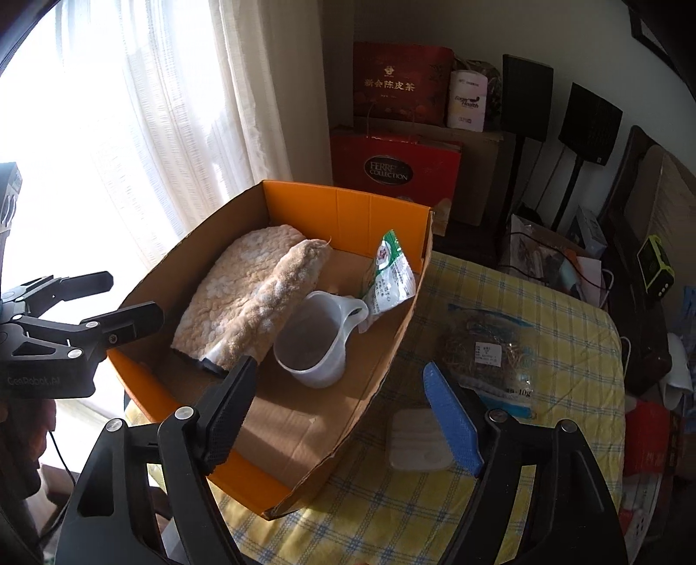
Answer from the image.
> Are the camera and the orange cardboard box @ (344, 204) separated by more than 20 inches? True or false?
False.
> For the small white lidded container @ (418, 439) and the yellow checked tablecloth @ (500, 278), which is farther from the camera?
The yellow checked tablecloth.
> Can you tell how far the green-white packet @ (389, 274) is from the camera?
24.8 centimeters.
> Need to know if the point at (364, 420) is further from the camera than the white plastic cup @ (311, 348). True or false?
False.
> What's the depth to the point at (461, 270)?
32.2 centimeters.
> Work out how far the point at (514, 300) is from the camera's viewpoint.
28.8 centimeters.
